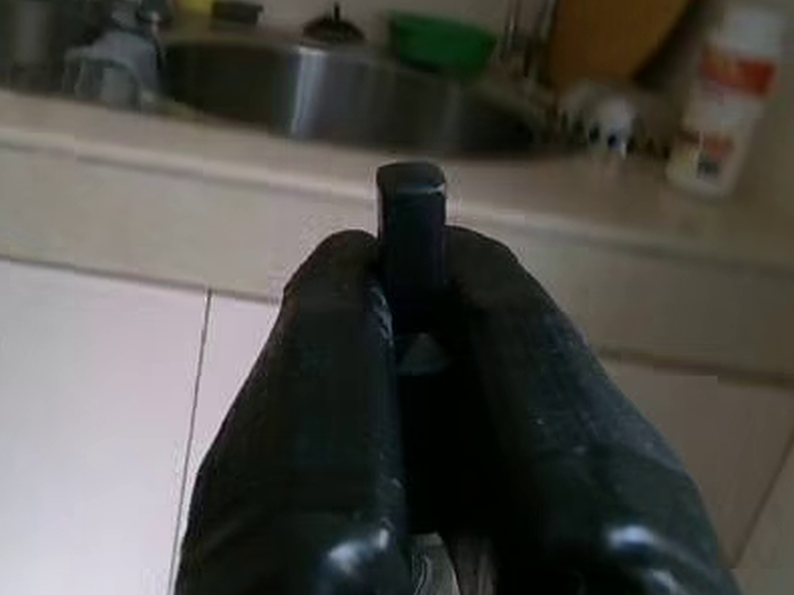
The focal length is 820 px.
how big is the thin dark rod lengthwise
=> 1.7 centimeters
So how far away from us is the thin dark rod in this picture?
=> 8.1 centimeters
